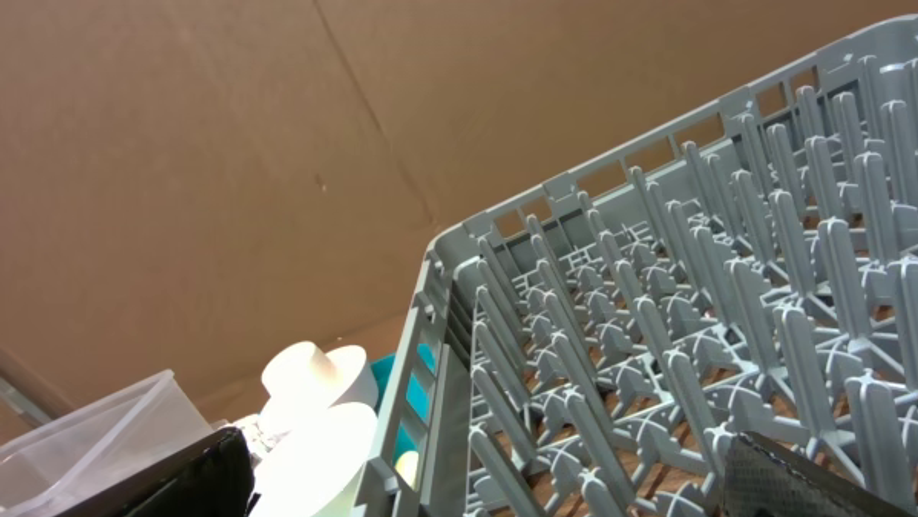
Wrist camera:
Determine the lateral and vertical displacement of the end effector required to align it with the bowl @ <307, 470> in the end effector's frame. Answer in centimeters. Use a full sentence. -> The alignment correction needed for the bowl @ <307, 470> in the gripper frame is 13.7 centimeters to the left and 22.0 centimeters down.
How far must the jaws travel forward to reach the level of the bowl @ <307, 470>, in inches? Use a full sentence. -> Ignoring sideways offset, the bowl @ <307, 470> is ahead of the fingertips along the approach axis by 8.2 inches.
